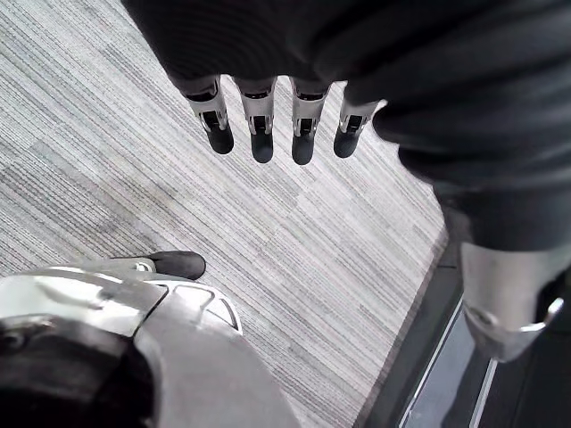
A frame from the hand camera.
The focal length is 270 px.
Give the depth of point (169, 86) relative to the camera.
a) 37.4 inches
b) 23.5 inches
b
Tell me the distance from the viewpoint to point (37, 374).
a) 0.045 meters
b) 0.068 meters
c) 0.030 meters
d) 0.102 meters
d
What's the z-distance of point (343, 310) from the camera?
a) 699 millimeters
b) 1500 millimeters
a
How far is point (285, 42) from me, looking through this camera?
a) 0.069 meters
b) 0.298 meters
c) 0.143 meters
a
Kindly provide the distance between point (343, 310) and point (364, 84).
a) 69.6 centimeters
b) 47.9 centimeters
a
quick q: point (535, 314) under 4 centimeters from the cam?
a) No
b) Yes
a
